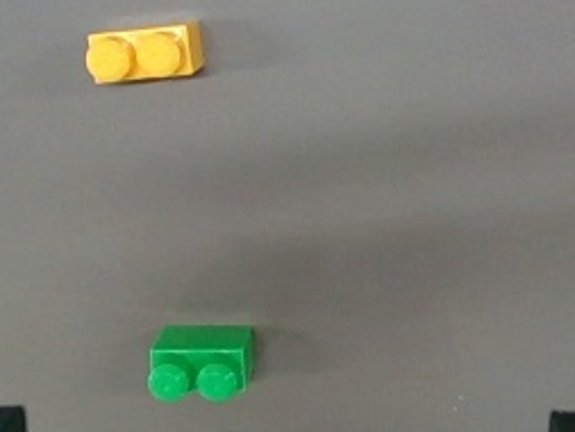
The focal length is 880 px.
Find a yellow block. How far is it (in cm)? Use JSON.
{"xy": [155, 51], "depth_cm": 53.7}
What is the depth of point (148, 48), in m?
0.538
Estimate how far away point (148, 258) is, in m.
0.607
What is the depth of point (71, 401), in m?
0.627
